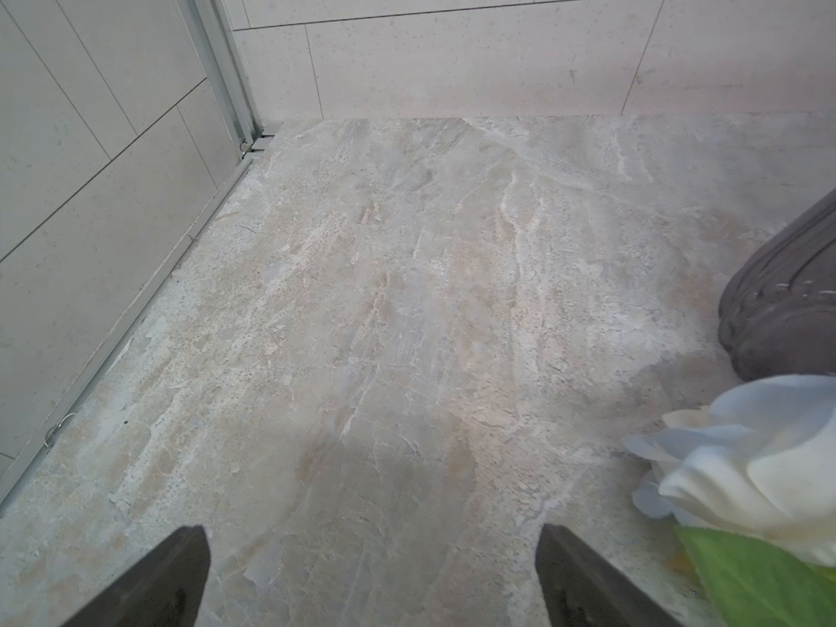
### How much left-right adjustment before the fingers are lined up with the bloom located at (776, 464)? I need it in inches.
right: 4.6 in

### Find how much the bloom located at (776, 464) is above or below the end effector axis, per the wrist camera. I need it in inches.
up: 0.4 in

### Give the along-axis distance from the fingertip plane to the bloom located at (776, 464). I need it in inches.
approximately 0.6 in

